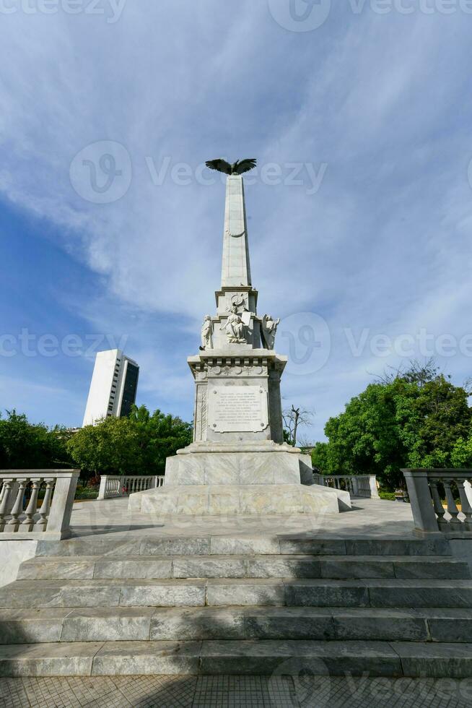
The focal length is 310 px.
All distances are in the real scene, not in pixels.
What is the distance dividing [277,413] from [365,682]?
8527mm

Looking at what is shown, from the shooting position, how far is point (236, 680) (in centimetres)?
353

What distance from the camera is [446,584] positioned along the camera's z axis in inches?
186

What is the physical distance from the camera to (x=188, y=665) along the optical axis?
367cm

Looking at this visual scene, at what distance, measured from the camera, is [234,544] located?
5.50m

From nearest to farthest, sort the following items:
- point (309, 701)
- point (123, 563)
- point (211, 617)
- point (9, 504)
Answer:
point (309, 701) < point (211, 617) < point (123, 563) < point (9, 504)

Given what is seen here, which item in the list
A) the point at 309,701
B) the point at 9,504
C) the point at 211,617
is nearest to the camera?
the point at 309,701

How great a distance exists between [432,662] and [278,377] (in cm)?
907

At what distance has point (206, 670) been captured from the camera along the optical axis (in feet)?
12.0

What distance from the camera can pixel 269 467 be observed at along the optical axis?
9703 mm

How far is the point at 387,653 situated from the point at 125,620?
3.34 metres

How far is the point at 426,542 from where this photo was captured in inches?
217

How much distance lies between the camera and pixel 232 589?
4.60 meters

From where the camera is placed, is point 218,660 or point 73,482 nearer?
point 218,660

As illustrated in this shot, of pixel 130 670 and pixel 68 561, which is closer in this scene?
pixel 130 670

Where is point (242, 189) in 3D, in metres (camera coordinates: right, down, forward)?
(0.38, -9.11, 17.22)

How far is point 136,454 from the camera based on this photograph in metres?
33.9

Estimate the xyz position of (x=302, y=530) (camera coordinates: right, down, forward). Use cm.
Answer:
(136, 359, 632)

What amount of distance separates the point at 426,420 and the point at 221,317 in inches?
931

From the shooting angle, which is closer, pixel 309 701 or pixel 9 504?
pixel 309 701

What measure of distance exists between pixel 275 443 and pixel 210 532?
5.06 metres

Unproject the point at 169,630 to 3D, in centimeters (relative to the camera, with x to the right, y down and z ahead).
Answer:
(-89, 367, 412)

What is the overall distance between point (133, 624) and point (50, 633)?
3.69ft
